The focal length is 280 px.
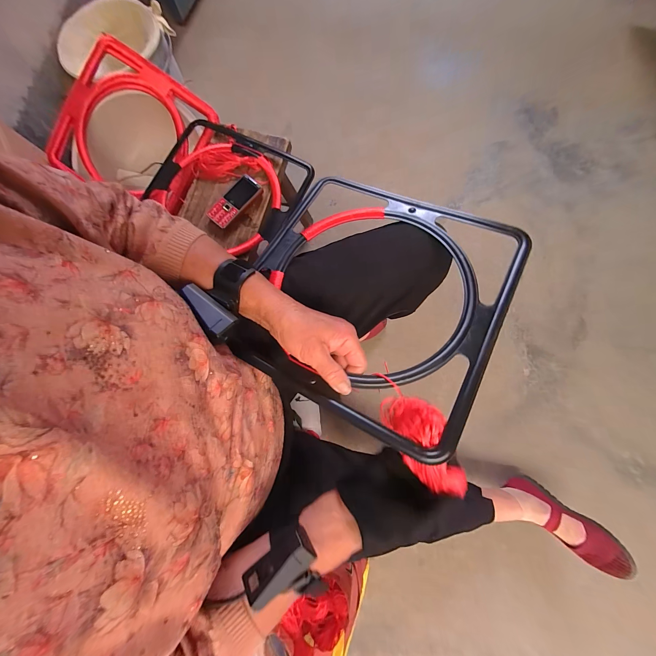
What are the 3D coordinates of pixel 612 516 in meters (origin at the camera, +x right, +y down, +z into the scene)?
(0.787, 0.522, 0.768)

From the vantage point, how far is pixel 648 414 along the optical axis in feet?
2.706

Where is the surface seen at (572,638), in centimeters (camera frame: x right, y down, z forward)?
(63.3, 80.5, 71.8)

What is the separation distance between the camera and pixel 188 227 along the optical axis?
0.334 meters

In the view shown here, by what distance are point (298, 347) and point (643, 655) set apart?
4.160 feet

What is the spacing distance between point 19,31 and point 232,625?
1312 millimetres

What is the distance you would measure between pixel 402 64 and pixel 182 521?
2.029 metres

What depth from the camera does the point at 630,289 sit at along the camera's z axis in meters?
0.892

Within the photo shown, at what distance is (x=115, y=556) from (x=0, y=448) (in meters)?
0.089

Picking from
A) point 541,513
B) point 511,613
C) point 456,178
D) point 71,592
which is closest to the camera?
point 71,592

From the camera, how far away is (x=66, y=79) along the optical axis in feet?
2.614

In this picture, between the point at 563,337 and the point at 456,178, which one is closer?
the point at 563,337

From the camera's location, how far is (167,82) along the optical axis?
0.680m

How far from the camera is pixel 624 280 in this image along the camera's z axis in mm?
896

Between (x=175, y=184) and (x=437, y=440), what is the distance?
30.68 inches

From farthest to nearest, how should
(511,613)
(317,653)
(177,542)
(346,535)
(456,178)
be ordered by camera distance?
1. (456,178)
2. (511,613)
3. (317,653)
4. (346,535)
5. (177,542)

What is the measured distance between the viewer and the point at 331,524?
0.310 metres

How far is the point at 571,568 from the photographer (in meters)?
0.758

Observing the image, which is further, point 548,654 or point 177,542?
point 548,654

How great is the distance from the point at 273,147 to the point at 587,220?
1042 mm

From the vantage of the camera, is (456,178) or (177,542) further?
(456,178)

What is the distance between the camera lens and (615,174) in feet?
3.110

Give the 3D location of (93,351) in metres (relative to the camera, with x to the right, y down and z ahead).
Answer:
(-0.159, 0.016, 0.189)
